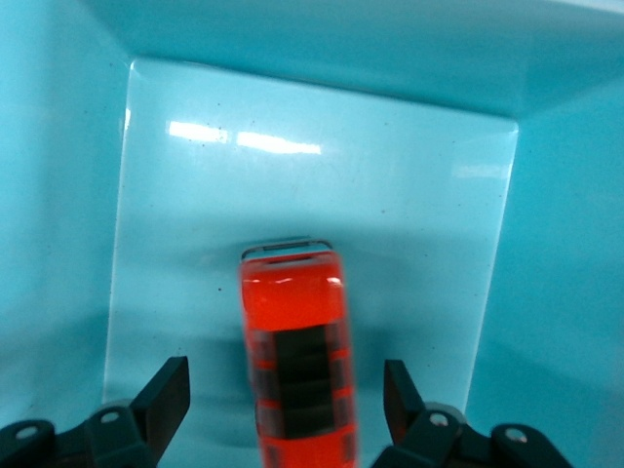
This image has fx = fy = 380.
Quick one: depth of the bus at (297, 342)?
163mm
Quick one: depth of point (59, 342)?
168mm
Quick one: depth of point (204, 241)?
208mm
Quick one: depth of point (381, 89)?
201mm
